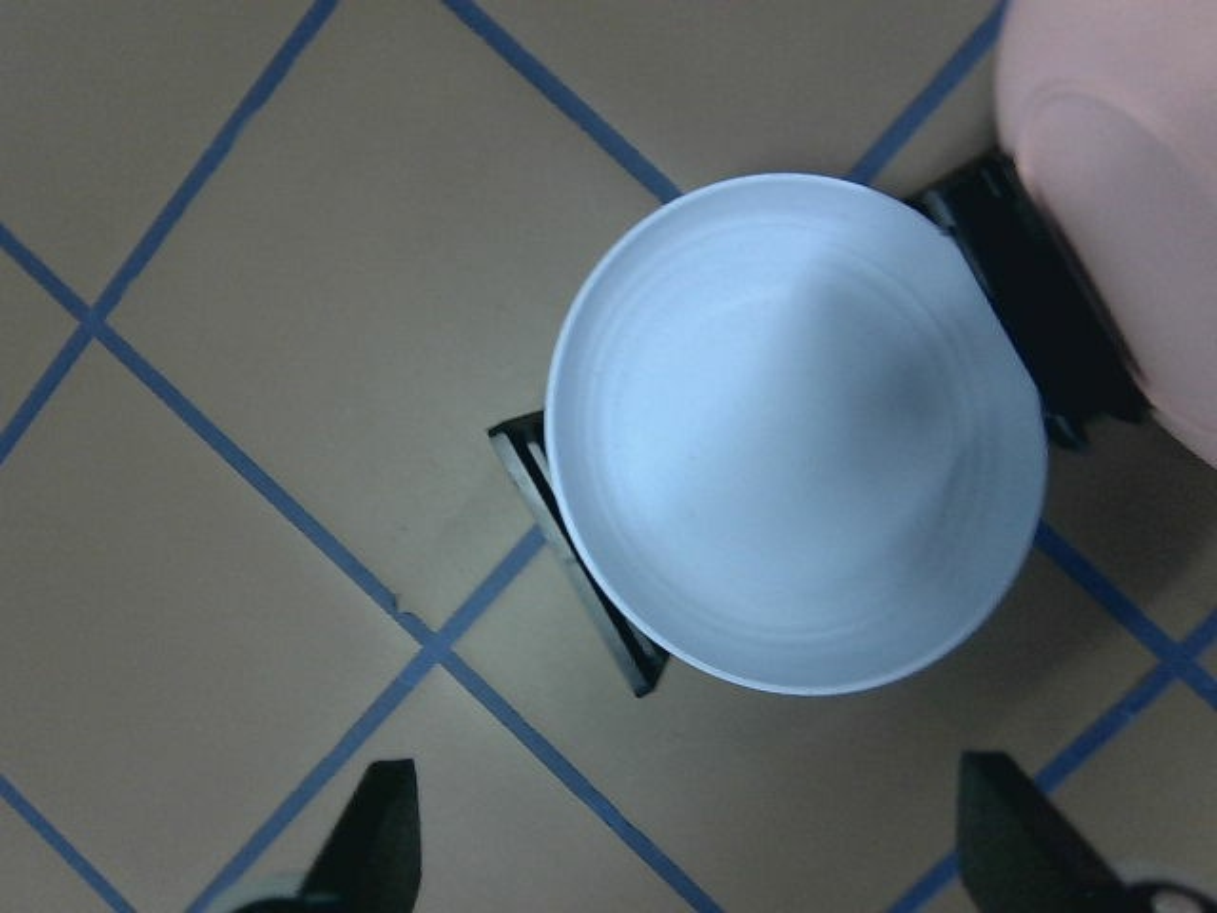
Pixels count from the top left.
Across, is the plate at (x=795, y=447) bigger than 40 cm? No.
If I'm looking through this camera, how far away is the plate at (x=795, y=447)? 38 cm.
